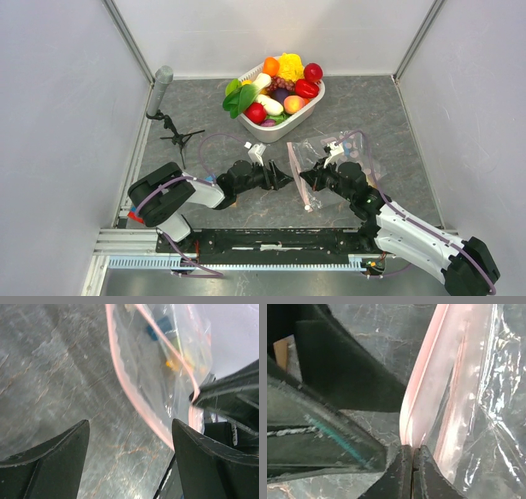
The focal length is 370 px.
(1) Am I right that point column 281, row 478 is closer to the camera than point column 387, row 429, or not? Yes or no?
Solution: yes
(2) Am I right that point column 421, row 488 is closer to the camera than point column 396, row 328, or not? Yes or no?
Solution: yes
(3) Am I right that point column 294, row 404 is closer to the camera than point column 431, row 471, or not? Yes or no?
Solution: no
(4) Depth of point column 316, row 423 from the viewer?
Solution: roughly 16.6 centimeters
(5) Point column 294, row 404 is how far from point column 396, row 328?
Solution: roughly 17.4 centimeters
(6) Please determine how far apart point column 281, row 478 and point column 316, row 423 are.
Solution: roughly 3.5 centimeters
